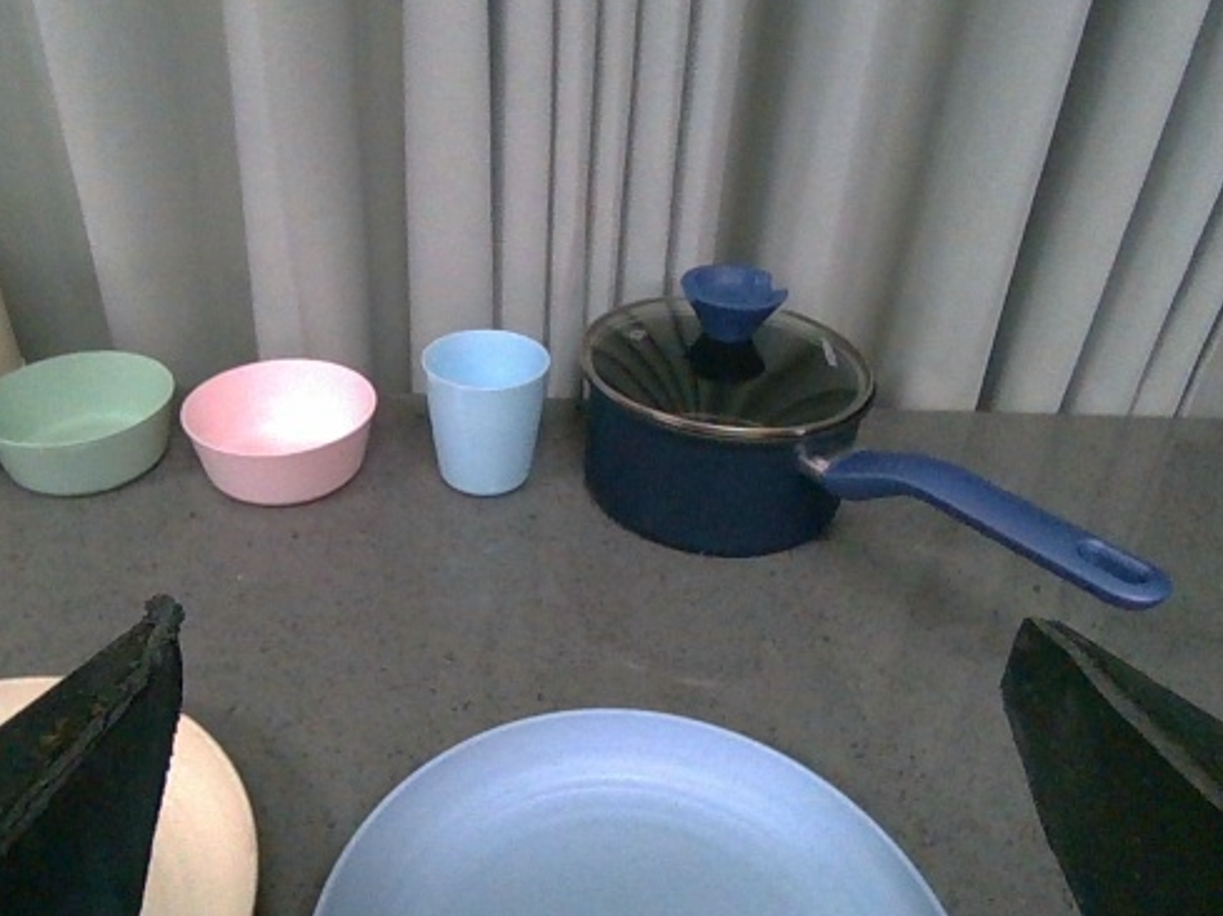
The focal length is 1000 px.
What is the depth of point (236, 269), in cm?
70.4
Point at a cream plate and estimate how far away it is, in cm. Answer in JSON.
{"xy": [203, 859], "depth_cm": 36.2}
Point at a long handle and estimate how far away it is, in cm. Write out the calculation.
Position in the image: (1004, 521)
Opposite edges: (832, 456), (1172, 589)
Span in the image = sqrt((1172 - 832)**2 + (589 - 456)**2) = 365 px
Physical span ~ 16.6 cm
Distance = focal length * physical span / span in the image = 1000 * 16.6 / 365 = 45.5 cm
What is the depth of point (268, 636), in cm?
49.6
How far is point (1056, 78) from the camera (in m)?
0.59
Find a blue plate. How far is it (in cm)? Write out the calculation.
Position in the image: (644, 874)
Opposite edges: (338, 859), (909, 859)
Span in the image = 909 - 338 = 571 px
Physical span ~ 20.8 cm
Distance = focal length * physical span / span in the image = 1000 * 20.8 / 571 = 36.4 cm
